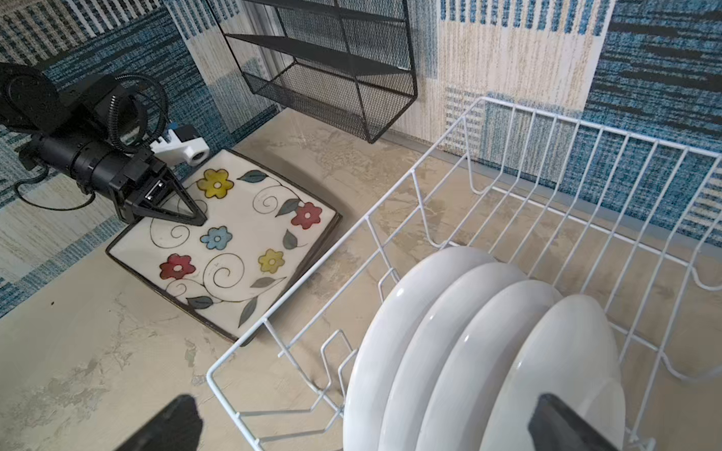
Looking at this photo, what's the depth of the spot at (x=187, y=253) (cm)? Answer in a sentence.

I'd estimate 47.7 centimeters.

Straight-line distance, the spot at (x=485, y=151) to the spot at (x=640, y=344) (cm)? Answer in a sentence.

The distance is about 32.2 centimeters.

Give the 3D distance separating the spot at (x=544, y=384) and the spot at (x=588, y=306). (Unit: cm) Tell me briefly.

approx 6.2 centimeters

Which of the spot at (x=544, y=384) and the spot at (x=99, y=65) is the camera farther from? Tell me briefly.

Farther: the spot at (x=99, y=65)

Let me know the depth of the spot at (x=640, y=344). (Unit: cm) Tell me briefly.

Around 34.3 centimeters.

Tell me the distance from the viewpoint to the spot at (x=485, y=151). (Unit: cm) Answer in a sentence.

It's about 56.0 centimeters away.

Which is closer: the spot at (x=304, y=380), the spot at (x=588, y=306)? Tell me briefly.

the spot at (x=588, y=306)

